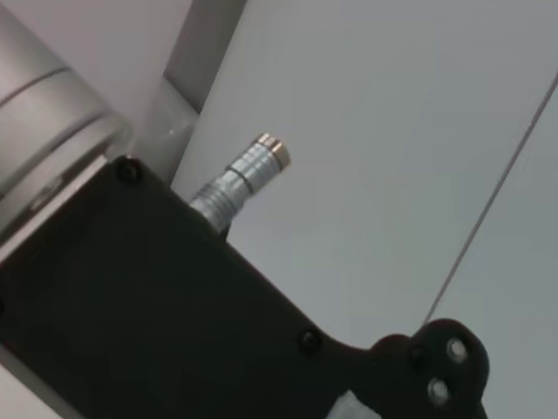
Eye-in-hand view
pixel (117, 350) observed depth: 4 inches.
pixel (454, 187) observed depth: 21 inches.
pixel (89, 317) observed depth: 4 inches.
pixel (416, 130) observed depth: 23 inches.
pixel (151, 59) observed depth: 32 inches.
